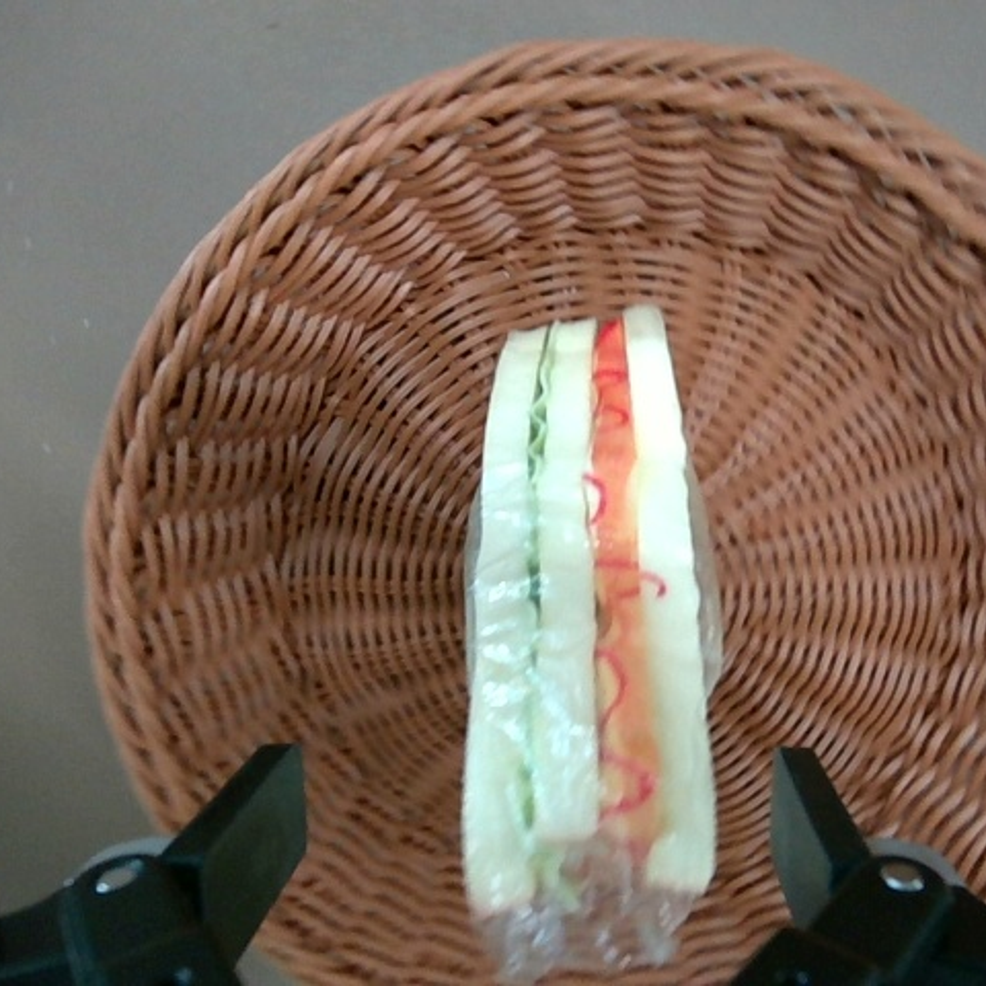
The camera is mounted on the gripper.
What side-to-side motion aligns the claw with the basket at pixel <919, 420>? Should be 11.2 centimetres right.
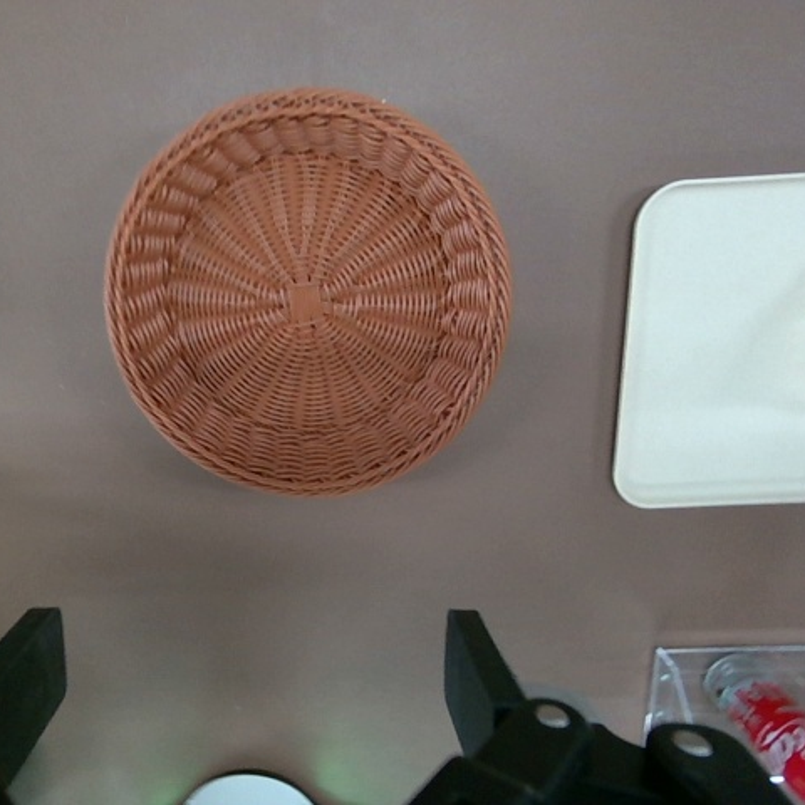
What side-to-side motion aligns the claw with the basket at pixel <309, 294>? Should be 1.5 centimetres right.
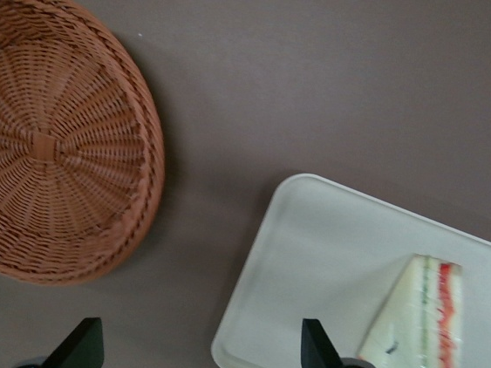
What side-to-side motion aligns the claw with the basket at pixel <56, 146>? Should be 17.6 centimetres left.
